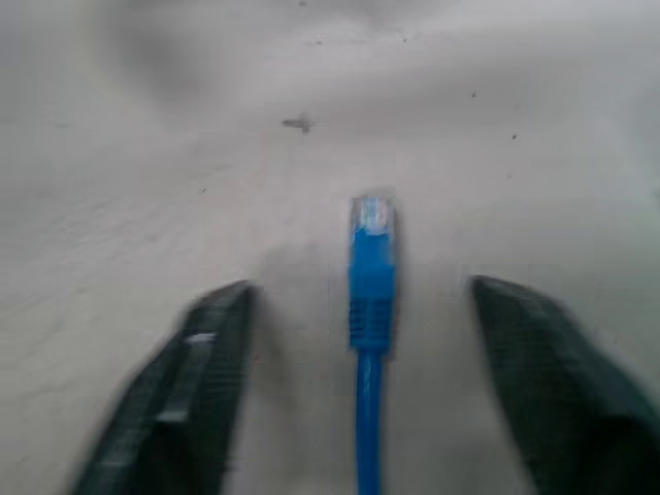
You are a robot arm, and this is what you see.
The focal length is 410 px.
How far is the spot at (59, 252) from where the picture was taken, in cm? Roughly 11.1 cm.
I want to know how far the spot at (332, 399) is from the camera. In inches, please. 3.8 in from the camera.
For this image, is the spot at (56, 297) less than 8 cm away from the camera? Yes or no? No.
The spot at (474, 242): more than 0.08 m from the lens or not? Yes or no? Yes.
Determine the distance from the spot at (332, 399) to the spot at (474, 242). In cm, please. It's about 5.5 cm.
